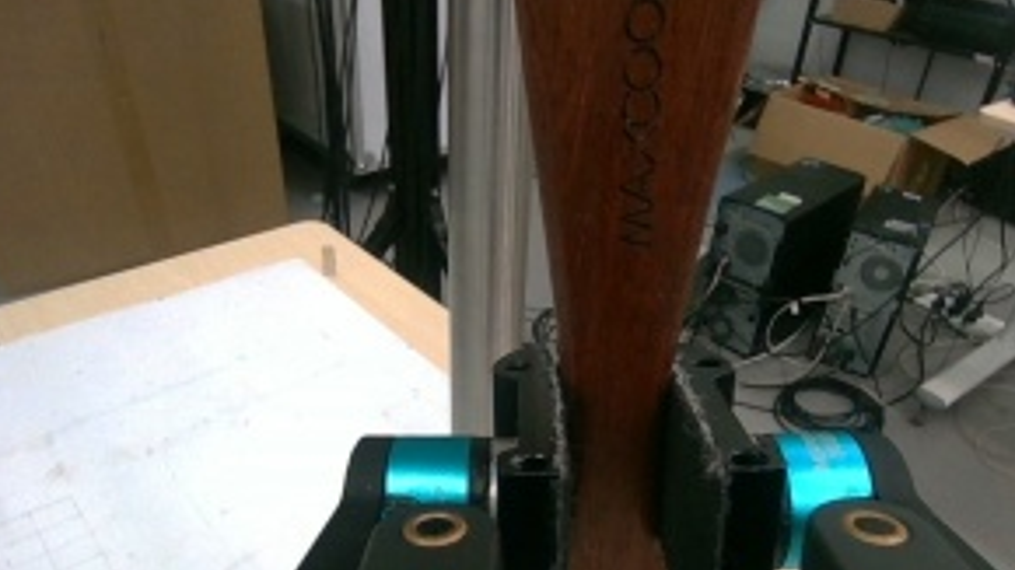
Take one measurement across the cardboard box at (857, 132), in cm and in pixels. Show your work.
Real span ≈ 71.1 cm
Edge pixels: (765, 110), (976, 162)
Span in the image = sqrt((976 - 765)^2 + (162 - 110)^2) = 217 px
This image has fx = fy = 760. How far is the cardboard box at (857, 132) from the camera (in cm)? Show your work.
Depth = focal length * real span / span in the image = 760 * 71.1 / 217 = 249.0 cm
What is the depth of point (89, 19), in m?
1.651
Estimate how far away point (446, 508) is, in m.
0.070
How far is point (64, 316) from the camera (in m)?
0.652
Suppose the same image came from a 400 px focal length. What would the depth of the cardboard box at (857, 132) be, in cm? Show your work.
Depth = focal length * real span / span in the image = 400 * 71.1 / 217 = 131.1 cm
